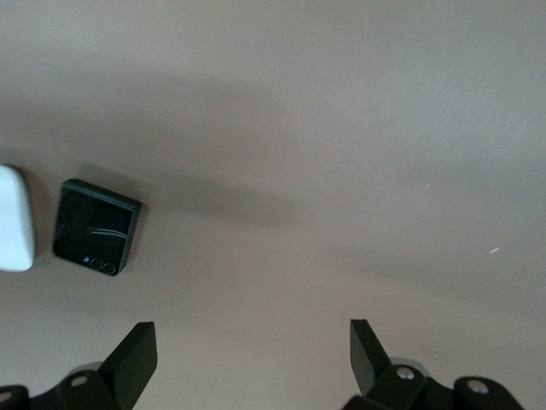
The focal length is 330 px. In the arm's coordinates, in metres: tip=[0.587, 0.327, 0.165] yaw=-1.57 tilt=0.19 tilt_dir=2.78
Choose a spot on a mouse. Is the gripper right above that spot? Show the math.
Mouse: at (14, 218)
Spot straight below the gripper: (273, 218)
Gap right in the image ≈ -0.251 m
Gap up in the image ≈ 0.003 m
Image right, in the arm's axes = (cos(yaw), sin(yaw)) = (cos(-1.57), sin(-1.57)) = (0.001, -1.000)
Image up, in the arm's axes = (-sin(yaw), cos(yaw)) = (1.000, 0.001)
Move = gap right * image right + gap up * image up = -0.251 * (0.001, -1.000) + 0.003 * (1.000, 0.001) = (0.003, 0.251) m
Goal = tip + move = (0.587, 0.327) + (0.003, 0.251) = (0.590, 0.578) m
Length of the move = sqrt(0.003^2 + 0.251^2) = 0.251 m
Lined up (within 0.02 m)? 0.251 >= 0.02, so no
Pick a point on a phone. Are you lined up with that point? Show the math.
Phone: at (95, 226)
Spot straight below the gripper: (273, 218)
Gap right in the image ≈ -0.171 m
Gap up in the image ≈ -0.005 m
Image right, in the arm's axes = (cos(yaw), sin(yaw)) = (cos(-1.57), sin(-1.57)) = (0.001, -1.000)
Image up, in the arm's axes = (-sin(yaw), cos(yaw)) = (1.000, 0.001)
Move = gap right * image right + gap up * image up = -0.171 * (0.001, -1.000) + (-0.005) * (1.000, 0.001) = (-0.005, 0.171) m
Goal = tip + move = (0.587, 0.327) + (-0.005, 0.171) = (0.582, 0.498) m
Length of the move = sqrt((-0.005)^2 + 0.171^2) = 0.171 m
Lined up (within 0.02 m)? 0.171 >= 0.02, so no
